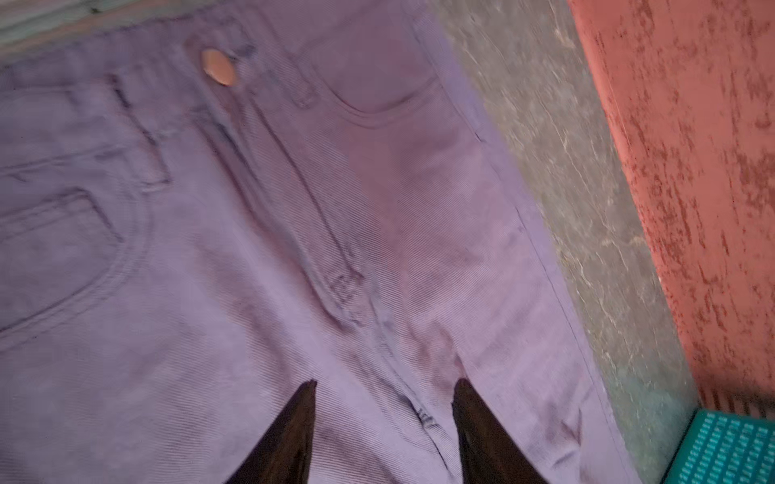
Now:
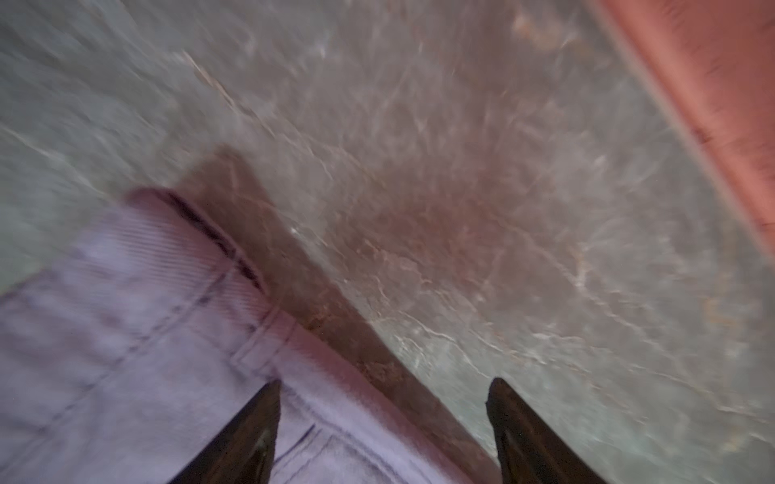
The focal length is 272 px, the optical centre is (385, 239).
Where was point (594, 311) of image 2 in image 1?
[567, 160]
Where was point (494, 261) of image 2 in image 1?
[539, 122]
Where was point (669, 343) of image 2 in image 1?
[589, 187]
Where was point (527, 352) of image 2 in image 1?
[545, 166]
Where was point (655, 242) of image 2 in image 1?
[588, 142]
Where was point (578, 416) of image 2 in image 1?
[558, 202]
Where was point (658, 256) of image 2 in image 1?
[589, 149]
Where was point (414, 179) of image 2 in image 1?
[518, 74]
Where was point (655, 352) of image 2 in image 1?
[584, 188]
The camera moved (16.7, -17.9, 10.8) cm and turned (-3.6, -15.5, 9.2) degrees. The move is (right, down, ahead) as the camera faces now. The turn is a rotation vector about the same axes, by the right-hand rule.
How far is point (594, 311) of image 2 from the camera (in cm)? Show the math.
In image 1: (567, 160)
Lens distortion: small
With the camera's turn undone = (567, 160) rotated by (3.6, 15.5, -9.2) degrees = (685, 73)
Shift in y = 73 - 311 = -238 px
Pixels from centre = 73 - 239 = -166 px
Depth = (focal length × move down - pixels from centre × move ahead) / shift = (272 × (-17.9) - (-166) × 10.8) / (-238) = (-4868.8 - (-1792.8)) / (-238) = -3076 / (-238) = 12.9 cm
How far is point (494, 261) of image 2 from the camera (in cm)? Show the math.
In image 1: (539, 122)
Lens distortion: small
With the camera's turn undone = (539, 122) rotated by (3.6, 15.5, -9.2) degrees = (635, 36)
Shift in y = 36 - 261 = -225 px
Pixels from centre = 36 - 239 = -203 px
Depth = (focal length × move down - pixels from centre × move ahead) / shift = (272 × (-17.9) - (-203) × 10.8) / (-225) = (-4868.8 - (-2192.4)) / (-225) = -2676.4 / (-225) = 11.9 cm
